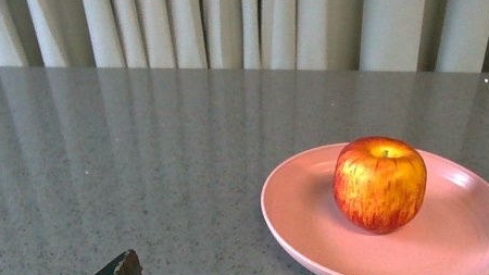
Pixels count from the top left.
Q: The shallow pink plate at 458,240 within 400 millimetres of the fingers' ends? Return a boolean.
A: true
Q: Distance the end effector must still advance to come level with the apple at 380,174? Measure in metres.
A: The apple at 380,174 is 0.187 metres ahead.
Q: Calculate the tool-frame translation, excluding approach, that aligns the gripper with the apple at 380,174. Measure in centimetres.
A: Aligning the claw with the apple at 380,174 in the gripper's own frame takes 6.6 centimetres to the right and 9.1 centimetres down.
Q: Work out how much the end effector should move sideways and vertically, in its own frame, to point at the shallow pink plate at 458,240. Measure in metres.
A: To line the gripper up with the shallow pink plate at 458,240 in its own frame, it should move 0.132 metres to the right and 0.148 metres down.
